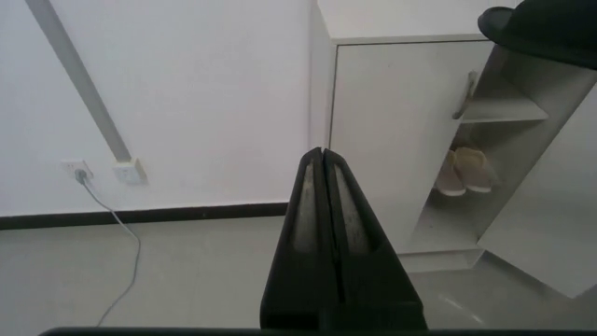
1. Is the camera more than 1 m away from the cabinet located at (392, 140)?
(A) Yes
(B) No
(B)
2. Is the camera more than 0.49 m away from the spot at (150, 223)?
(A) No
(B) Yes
(B)
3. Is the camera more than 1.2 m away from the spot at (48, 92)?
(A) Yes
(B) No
(B)
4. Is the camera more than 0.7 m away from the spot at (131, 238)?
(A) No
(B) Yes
(B)
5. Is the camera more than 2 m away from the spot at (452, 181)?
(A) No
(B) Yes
(A)
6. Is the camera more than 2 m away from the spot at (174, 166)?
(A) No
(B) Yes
(A)
